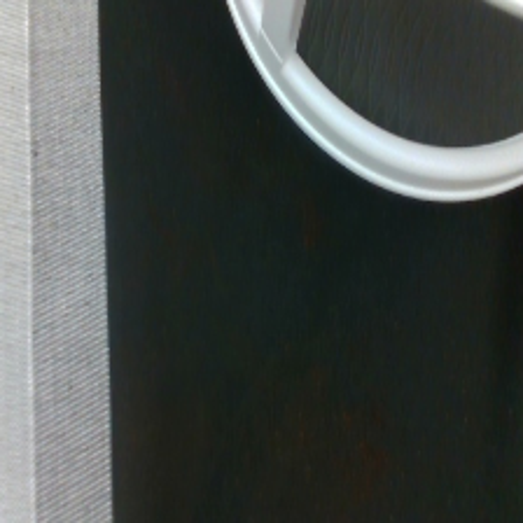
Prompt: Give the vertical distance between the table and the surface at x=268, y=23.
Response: ~36 millimeters

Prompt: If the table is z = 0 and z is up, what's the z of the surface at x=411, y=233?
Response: ~0 millimeters

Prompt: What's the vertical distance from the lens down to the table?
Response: ~339 millimeters

